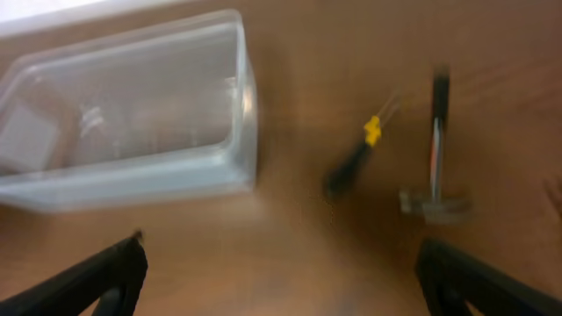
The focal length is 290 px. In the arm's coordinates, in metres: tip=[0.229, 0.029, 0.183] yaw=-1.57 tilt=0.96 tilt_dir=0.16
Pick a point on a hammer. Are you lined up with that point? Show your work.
Hammer: pixel (443, 211)
Where the gripper would land if it went straight down: (325, 296)
Error right in the picture: about 0.119 m
Error up in the picture: about 0.073 m
Picture right, in the arm's axes = (cos(yaw), sin(yaw)) = (cos(-1.57), sin(-1.57)) = (0.001, -1.000)
Picture up, in the arm's axes = (-sin(yaw), cos(yaw)) = (1.000, 0.001)
Move = error right * picture right + error up * picture up = 0.119 * (0.001, -1.000) + 0.073 * (1.000, 0.001) = (0.073, -0.119) m
Target = tip + move = (0.229, 0.029) + (0.073, -0.119) = (0.302, -0.090) m
Distance to move = sqrt(0.073^2 + (-0.119)^2) = 0.140 m
Lined up (within 0.02 m)? 0.140 >= 0.02, so no
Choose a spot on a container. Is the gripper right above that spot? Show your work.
Container: pixel (139, 95)
Where the gripper would land if it went straight down: (325, 296)
Error right in the picture: about -0.261 m
Error up in the picture: about 0.278 m
Picture right, in the arm's axes = (cos(yaw), sin(yaw)) = (cos(-1.57), sin(-1.57)) = (0.001, -1.000)
Picture up, in the arm's axes = (-sin(yaw), cos(yaw)) = (1.000, 0.001)
Move = error right * picture right + error up * picture up = -0.261 * (0.001, -1.000) + 0.278 * (1.000, 0.001) = (0.278, 0.261) m
Target = tip + move = (0.229, 0.029) + (0.278, 0.261) = (0.507, 0.290) m
Distance to move = sqrt(0.278^2 + 0.261^2) = 0.381 m
Lined up (within 0.02 m)? 0.381 >= 0.02, so no
